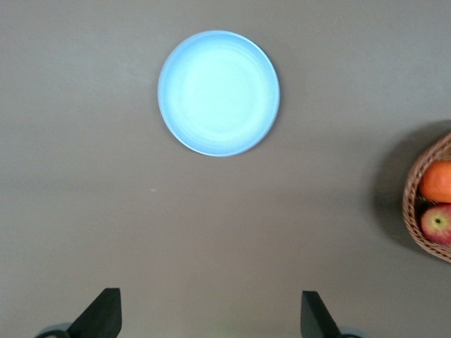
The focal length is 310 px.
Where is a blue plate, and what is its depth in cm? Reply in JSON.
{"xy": [219, 93], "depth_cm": 52.3}
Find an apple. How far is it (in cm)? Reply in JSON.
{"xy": [447, 226], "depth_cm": 47.7}
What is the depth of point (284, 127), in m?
0.540
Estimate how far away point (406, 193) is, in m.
0.497
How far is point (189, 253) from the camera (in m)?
0.622
